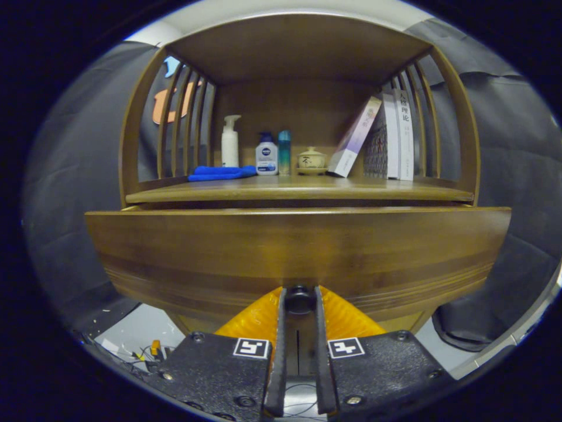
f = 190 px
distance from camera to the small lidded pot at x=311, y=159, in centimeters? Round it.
44 cm, roughly.
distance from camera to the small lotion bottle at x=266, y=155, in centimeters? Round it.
49 cm, roughly.
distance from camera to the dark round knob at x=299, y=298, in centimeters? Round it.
12 cm, roughly.
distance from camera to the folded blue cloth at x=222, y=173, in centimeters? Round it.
40 cm, roughly.
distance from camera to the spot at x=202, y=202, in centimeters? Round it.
20 cm, roughly.
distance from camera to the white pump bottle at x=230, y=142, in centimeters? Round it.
45 cm, roughly.
